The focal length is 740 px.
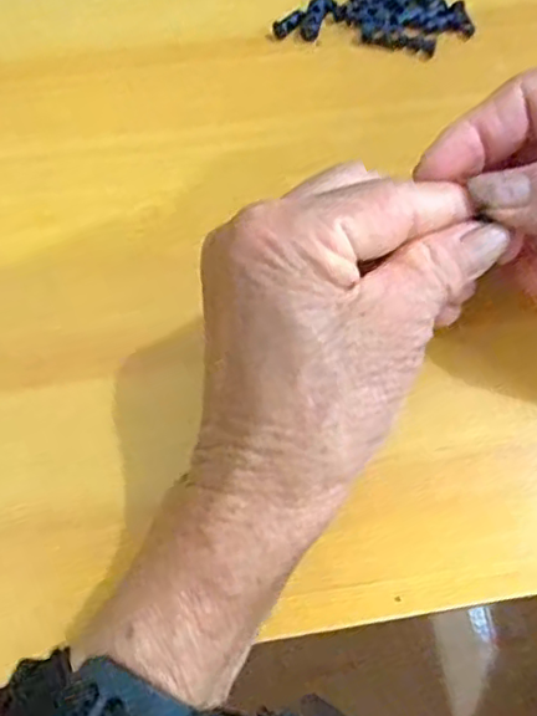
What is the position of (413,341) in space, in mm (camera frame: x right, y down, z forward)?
(41, -5, 209)

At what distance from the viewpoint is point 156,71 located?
1.115 feet

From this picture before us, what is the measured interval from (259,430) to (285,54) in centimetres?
20.6

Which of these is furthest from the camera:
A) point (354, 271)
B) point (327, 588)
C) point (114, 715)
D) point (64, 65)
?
point (64, 65)

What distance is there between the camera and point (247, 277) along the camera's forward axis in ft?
0.670

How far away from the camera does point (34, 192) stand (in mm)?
317

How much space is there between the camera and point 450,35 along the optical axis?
33.7 cm

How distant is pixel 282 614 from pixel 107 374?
0.108m

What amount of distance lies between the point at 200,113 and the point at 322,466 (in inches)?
7.59

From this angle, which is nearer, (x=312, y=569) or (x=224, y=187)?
(x=312, y=569)

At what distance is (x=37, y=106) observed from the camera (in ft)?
1.106

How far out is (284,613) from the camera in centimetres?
23.3

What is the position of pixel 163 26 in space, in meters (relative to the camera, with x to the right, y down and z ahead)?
(-0.048, -0.150, 0.349)

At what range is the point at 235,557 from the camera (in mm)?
188

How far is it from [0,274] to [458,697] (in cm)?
59.5

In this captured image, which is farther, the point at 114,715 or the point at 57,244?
the point at 57,244

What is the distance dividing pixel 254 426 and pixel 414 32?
224 millimetres

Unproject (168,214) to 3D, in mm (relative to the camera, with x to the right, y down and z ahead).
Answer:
(-40, -58, 304)

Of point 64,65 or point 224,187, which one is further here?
point 64,65

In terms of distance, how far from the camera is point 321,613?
23.5cm

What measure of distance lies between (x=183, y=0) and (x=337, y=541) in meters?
0.257

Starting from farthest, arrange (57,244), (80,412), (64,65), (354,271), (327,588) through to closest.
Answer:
1. (64,65)
2. (57,244)
3. (80,412)
4. (327,588)
5. (354,271)

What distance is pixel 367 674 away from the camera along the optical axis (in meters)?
0.686
